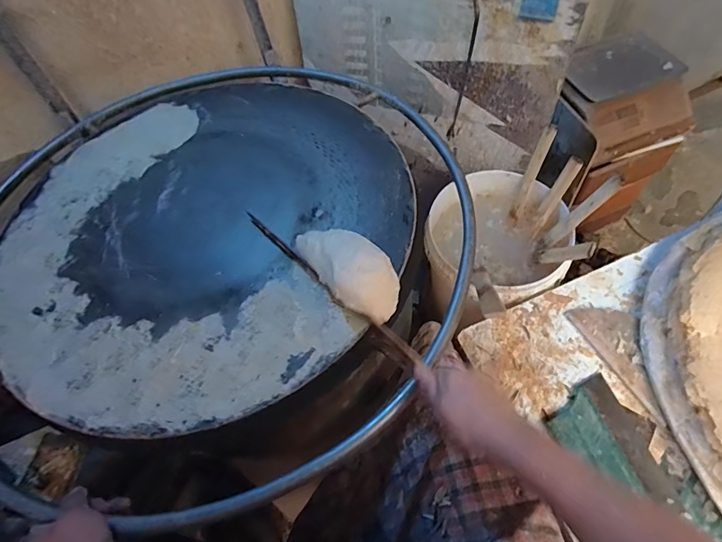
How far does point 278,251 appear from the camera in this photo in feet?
2.019

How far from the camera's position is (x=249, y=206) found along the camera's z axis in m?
0.666

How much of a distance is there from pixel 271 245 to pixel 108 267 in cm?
23.9

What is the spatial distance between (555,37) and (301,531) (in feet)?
3.152

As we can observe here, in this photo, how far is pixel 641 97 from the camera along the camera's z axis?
115.4 cm

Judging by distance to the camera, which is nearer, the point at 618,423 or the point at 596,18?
the point at 618,423

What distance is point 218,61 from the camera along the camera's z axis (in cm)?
105.6

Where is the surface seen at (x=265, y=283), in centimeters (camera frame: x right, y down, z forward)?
(-12.9, 1.7, 59.8)

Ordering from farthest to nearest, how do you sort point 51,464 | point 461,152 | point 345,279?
point 461,152, point 51,464, point 345,279

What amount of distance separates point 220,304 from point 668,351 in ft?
2.213

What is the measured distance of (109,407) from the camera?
541 millimetres

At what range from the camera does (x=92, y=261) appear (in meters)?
0.658

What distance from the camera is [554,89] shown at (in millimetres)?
858

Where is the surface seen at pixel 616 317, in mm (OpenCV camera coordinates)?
(438, 79, 698)

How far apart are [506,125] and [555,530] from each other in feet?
2.641

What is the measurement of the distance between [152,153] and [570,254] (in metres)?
0.752

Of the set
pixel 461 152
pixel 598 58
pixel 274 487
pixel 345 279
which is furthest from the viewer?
pixel 598 58

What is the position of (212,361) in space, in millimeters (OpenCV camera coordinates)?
(-184, 113, 553)

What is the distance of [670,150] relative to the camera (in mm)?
1209

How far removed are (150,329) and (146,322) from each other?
0.013m

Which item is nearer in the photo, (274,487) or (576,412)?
(274,487)

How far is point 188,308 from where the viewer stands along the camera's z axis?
0.595 m

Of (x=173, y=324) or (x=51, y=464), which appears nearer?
(x=173, y=324)
